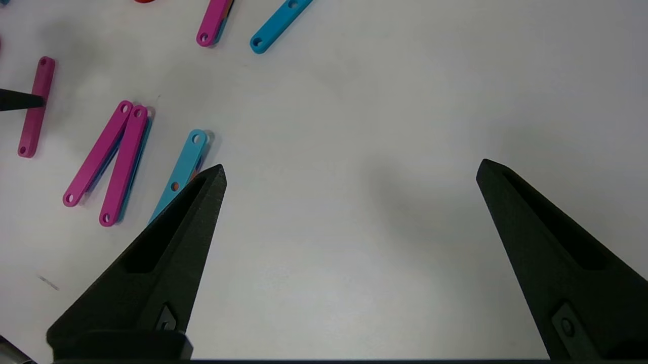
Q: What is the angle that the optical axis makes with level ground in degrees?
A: 71
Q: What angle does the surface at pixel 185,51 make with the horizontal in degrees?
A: 0
